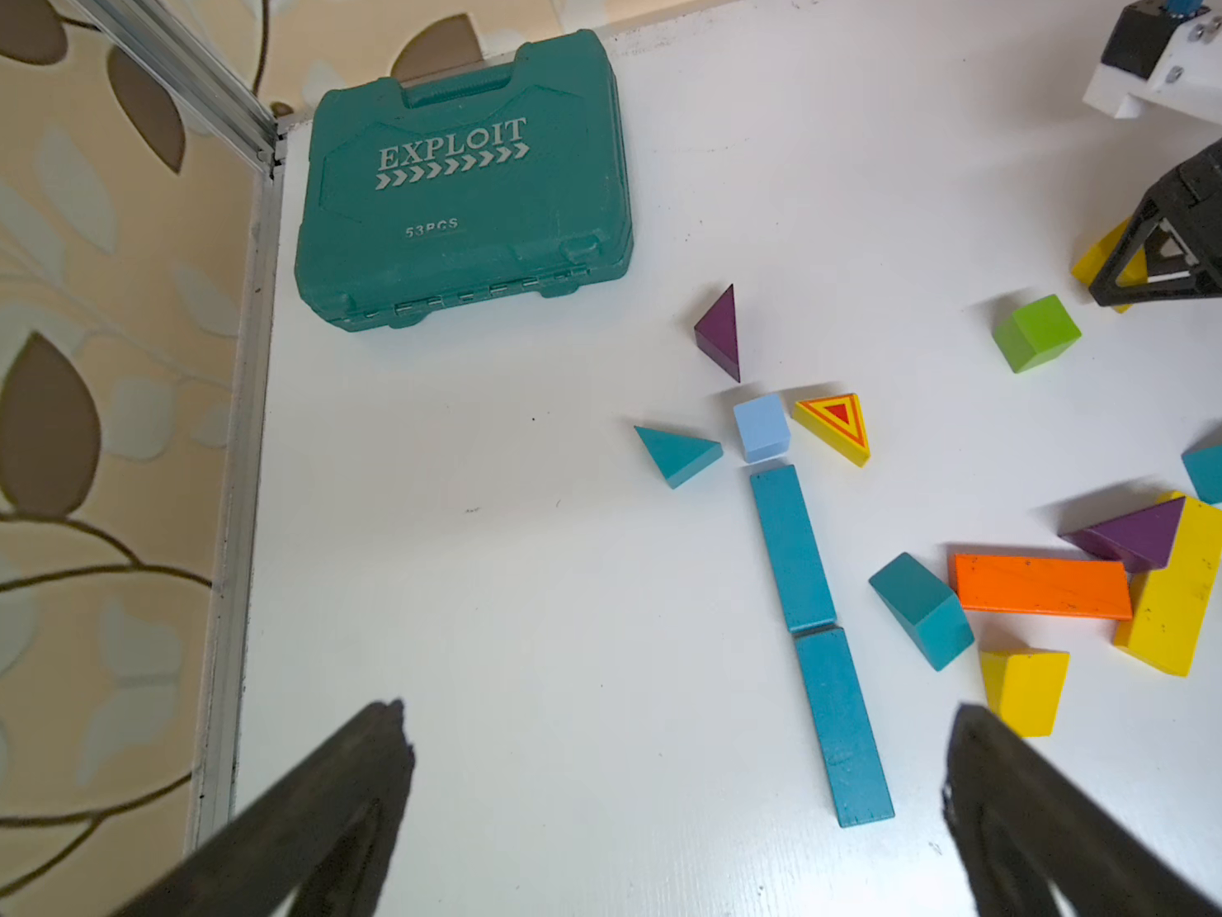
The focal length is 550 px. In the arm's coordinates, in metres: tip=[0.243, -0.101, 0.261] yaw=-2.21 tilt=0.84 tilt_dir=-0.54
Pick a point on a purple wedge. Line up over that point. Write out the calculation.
Purple wedge: pixel (720, 330)
Spot straight below the gripper: (724, 671)
Gap right in the picture: about 0.005 m
Gap up in the picture: about 0.197 m
Picture right, in the arm's axes = (cos(yaw), sin(yaw)) = (cos(-2.21), sin(-2.21)) = (-0.597, -0.803)
Picture up, in the arm's axes = (-sin(yaw), cos(yaw)) = (0.803, -0.597)
Move = gap right * picture right + gap up * picture up = 0.005 * (-0.597, -0.803) + 0.197 * (0.803, -0.597) = (0.155, -0.122) m
New position = tip + move = (0.243, -0.101) + (0.155, -0.122) = (0.398, -0.223) m
Distance to move = sqrt(0.155^2 + (-0.122)^2) = 0.197 m
Lined up before the move (within 0.02 m)? 0.197 >= 0.02, so no
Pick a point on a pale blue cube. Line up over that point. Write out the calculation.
Pale blue cube: pixel (761, 427)
Spot straight below the gripper: (724, 671)
Gap right in the picture: about 0.028 m
Gap up in the picture: about 0.132 m
Picture right, in the arm's axes = (cos(yaw), sin(yaw)) = (cos(-2.21), sin(-2.21)) = (-0.597, -0.803)
Picture up, in the arm's axes = (-sin(yaw), cos(yaw)) = (0.803, -0.597)
Move = gap right * picture right + gap up * picture up = 0.028 * (-0.597, -0.803) + 0.132 * (0.803, -0.597) = (0.089, -0.101) m
New position = tip + move = (0.243, -0.101) + (0.089, -0.101) = (0.332, -0.202) m
Distance to move = sqrt(0.089^2 + (-0.101)^2) = 0.135 m
Lined up before the move (within 0.02 m)? 0.135 >= 0.02, so no
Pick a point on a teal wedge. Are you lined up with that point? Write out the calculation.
Teal wedge: pixel (679, 455)
Spot straight below the gripper: (724, 671)
Gap right in the picture: about -0.023 m
Gap up in the picture: about 0.118 m
Picture right, in the arm's axes = (cos(yaw), sin(yaw)) = (cos(-2.21), sin(-2.21)) = (-0.597, -0.803)
Picture up, in the arm's axes = (-sin(yaw), cos(yaw)) = (0.803, -0.597)
Move = gap right * picture right + gap up * picture up = -0.023 * (-0.597, -0.803) + 0.118 * (0.803, -0.597) = (0.108, -0.052) m
New position = tip + move = (0.243, -0.101) + (0.108, -0.052) = (0.351, -0.153) m
Distance to move = sqrt(0.108^2 + (-0.052)^2) = 0.120 m
Lined up (within 0.02 m)? 0.120 >= 0.02, so no
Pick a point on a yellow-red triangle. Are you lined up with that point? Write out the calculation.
Yellow-red triangle: pixel (841, 419)
Spot straight below the gripper: (724, 671)
Gap right in the picture: about 0.077 m
Gap up in the picture: about 0.134 m
Picture right, in the arm's axes = (cos(yaw), sin(yaw)) = (cos(-2.21), sin(-2.21)) = (-0.597, -0.803)
Picture up, in the arm's axes = (-sin(yaw), cos(yaw)) = (0.803, -0.597)
Move = gap right * picture right + gap up * picture up = 0.077 * (-0.597, -0.803) + 0.134 * (0.803, -0.597) = (0.062, -0.142) m
New position = tip + move = (0.243, -0.101) + (0.062, -0.142) = (0.305, -0.243) m
Distance to move = sqrt(0.062^2 + (-0.142)^2) = 0.155 m
Lined up (within 0.02 m)? 0.155 >= 0.02, so no
